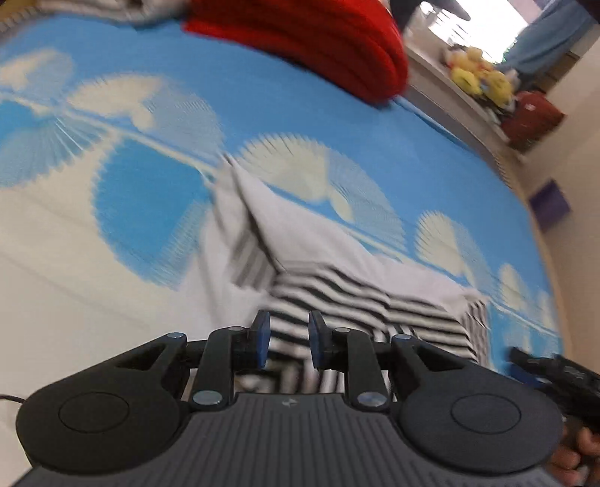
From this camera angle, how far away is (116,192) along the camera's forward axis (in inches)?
9.55

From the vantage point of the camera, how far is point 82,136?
248 millimetres

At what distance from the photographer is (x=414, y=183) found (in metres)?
0.514

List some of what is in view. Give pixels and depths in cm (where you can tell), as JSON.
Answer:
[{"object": "blue-and-cream bedspread", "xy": [113, 244], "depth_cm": 22.0}, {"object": "black-and-white striped garment", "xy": [338, 300]}]

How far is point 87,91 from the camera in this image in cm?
27.8

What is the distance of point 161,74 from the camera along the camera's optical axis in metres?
0.359

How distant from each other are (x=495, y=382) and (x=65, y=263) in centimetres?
29.5

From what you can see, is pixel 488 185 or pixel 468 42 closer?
pixel 488 185

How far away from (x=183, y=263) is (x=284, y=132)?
27.0cm

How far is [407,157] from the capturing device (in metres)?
0.560

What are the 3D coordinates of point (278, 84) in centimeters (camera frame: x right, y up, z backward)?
(-3.0, 32.5, -48.1)

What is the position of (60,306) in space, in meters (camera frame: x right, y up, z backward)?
(-0.199, -0.049, -0.172)

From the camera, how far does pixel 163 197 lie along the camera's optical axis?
26.6 centimetres

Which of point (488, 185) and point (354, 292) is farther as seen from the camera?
point (488, 185)

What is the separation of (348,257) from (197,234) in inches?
6.68

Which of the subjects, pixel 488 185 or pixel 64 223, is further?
pixel 488 185

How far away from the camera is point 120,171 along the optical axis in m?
0.255

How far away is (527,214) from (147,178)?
131.0 cm
